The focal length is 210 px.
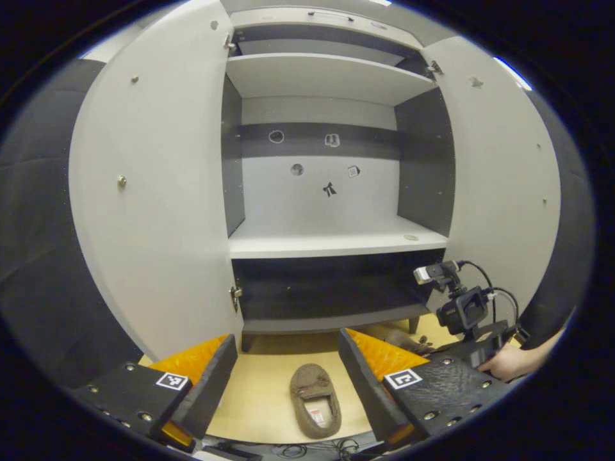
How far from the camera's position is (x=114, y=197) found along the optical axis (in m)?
0.09

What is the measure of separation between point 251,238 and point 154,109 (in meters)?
0.34

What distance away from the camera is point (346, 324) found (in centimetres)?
36.9

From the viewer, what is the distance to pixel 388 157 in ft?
1.79

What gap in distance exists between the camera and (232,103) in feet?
1.17

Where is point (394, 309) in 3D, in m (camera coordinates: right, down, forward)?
(0.203, 0.200, 0.405)

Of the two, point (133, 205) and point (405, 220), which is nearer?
point (133, 205)

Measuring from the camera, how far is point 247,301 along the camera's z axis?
1.459 feet

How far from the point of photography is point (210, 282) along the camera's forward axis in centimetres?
24.7

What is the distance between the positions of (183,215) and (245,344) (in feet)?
1.16

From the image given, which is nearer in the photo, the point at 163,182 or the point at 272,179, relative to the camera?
the point at 163,182

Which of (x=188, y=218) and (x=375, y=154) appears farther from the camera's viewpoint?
(x=375, y=154)

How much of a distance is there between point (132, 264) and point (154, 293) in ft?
0.13

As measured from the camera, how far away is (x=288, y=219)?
550mm

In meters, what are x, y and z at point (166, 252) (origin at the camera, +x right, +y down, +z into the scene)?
(-0.126, 0.023, 0.151)

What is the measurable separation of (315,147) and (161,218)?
461mm

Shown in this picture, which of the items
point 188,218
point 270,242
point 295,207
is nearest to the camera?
point 188,218

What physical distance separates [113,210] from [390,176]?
62.8cm

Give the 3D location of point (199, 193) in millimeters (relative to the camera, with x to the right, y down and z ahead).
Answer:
(-132, -53, 224)

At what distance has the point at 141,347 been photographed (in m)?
0.09

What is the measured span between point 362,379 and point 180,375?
0.310 feet

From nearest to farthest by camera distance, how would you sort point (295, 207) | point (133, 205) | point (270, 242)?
point (133, 205) → point (270, 242) → point (295, 207)

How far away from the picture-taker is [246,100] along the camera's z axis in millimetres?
452
